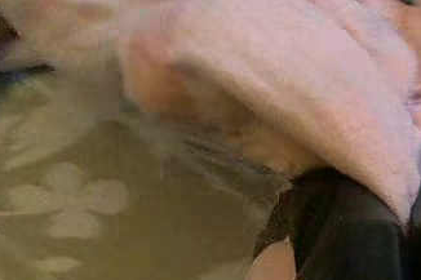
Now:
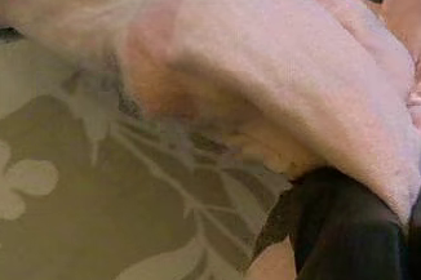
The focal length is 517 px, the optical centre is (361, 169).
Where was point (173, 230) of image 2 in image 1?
[240, 240]
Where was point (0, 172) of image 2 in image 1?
[75, 194]
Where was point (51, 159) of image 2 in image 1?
[121, 179]
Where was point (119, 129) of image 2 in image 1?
[182, 147]
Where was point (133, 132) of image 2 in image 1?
[195, 148]
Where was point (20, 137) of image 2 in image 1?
[91, 160]
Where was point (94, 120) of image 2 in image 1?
[158, 140]
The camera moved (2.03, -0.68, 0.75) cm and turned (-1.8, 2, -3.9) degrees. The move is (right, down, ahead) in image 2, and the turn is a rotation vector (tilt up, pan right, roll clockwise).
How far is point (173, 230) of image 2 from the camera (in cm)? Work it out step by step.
Match in image 1: (240, 240)
Lens distortion: small
With the camera's turn undone = (240, 240) rotated by (1.8, -2, 3.9) degrees = (217, 215)
Parallax in x = 217 - 173 = 44 px
Pixels from centre = 217 - 361 = -144 px
Depth = (focal length * move right - pixels from centre * move ahead) / parallax = (517 * 2.03 - (-144) * 0.75) / 44 = (1049.51 - (-108)) / 44 = 1157.51 / 44 = 26.3 cm
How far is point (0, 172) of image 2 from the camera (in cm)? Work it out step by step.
Match in image 1: (75, 194)
Lens distortion: small
With the camera's turn undone = (75, 194) rotated by (1.8, -2, 3.9) degrees = (51, 158)
Parallax in x = 51 - 0 = 51 px
Pixels from centre = 51 - 361 = -310 px
Depth = (focal length * move right - pixels from centre * move ahead) / parallax = (517 * 2.03 - (-310) * 0.75) / 51 = (1049.51 - (-232.5)) / 51 = 1282.01 / 51 = 25.1 cm
